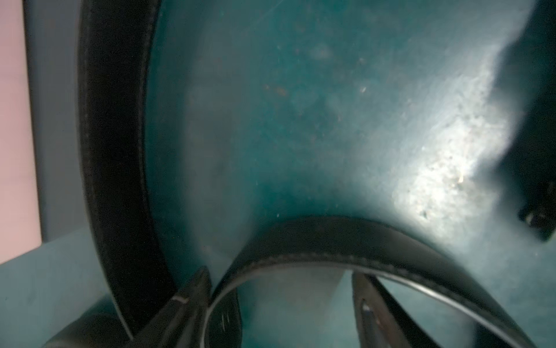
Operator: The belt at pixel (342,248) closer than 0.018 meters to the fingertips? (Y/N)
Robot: N
